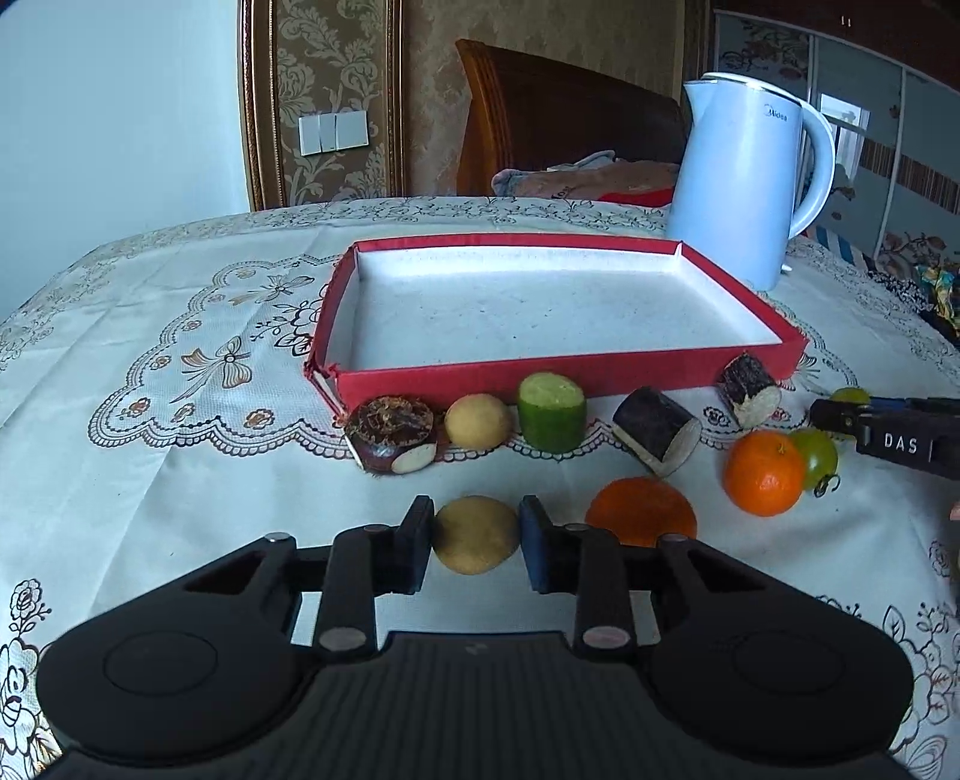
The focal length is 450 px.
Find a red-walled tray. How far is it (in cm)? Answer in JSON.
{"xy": [438, 320], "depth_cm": 31.8}
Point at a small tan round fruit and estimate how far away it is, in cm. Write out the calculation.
Pixel: (474, 531)
Edge pixels: (475, 495), (475, 573)
Apparent size = 573 - 495 = 78 px
True size ~ 2.5 cm
Depth = focal length * true size / apparent size = 450 * 2.5 / 78 = 14.4 cm
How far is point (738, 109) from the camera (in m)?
0.330
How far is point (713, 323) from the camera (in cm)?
33.6
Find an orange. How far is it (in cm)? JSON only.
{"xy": [765, 470], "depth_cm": 17.3}
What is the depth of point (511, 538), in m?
0.138
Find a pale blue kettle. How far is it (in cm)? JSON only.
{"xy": [731, 209], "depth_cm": 38.9}
